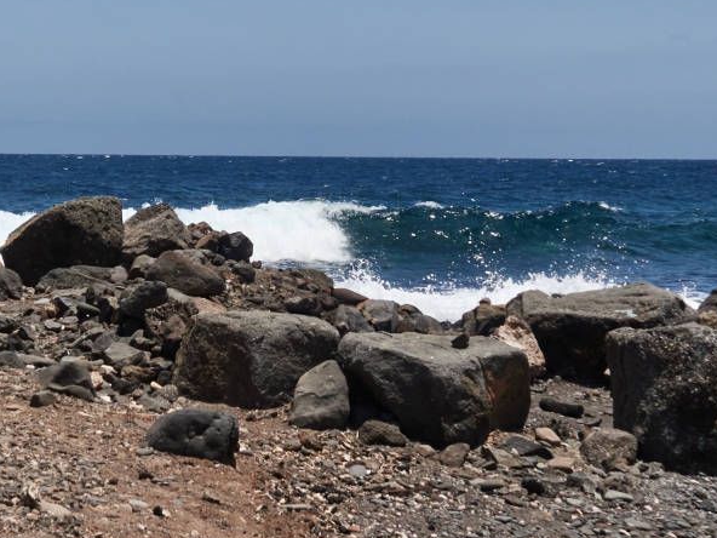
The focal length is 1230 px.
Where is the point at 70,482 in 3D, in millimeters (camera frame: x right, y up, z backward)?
(-1707, -1261, -7177)

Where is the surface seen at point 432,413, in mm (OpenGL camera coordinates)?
(520, -1069, -9436)

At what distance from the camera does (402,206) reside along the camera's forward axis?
169 ft

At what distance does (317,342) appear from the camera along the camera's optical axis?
33.3 ft

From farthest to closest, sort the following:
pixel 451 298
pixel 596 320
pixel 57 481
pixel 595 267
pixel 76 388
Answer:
pixel 595 267 > pixel 451 298 > pixel 596 320 > pixel 76 388 > pixel 57 481

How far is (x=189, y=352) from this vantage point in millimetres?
10161

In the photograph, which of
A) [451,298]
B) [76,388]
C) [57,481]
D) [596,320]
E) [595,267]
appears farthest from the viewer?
[595,267]

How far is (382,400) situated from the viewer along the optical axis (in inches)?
377

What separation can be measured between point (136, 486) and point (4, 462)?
81 centimetres

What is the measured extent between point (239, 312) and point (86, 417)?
7.31 ft

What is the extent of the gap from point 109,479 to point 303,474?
1.43 meters

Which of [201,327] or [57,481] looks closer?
[57,481]

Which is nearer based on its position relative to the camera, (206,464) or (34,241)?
(206,464)

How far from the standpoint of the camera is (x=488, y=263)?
3308cm

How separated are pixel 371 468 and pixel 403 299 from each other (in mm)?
16307

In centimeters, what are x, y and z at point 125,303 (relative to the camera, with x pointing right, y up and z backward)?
(-226, -33, -1165)

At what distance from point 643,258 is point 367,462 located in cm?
2563

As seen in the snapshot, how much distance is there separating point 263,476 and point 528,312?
6385 mm

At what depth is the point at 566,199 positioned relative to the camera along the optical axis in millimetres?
59805

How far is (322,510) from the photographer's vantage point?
7.73 meters

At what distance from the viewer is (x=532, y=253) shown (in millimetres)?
34769

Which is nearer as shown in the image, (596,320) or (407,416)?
(407,416)

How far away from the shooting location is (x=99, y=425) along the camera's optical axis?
8.61 m
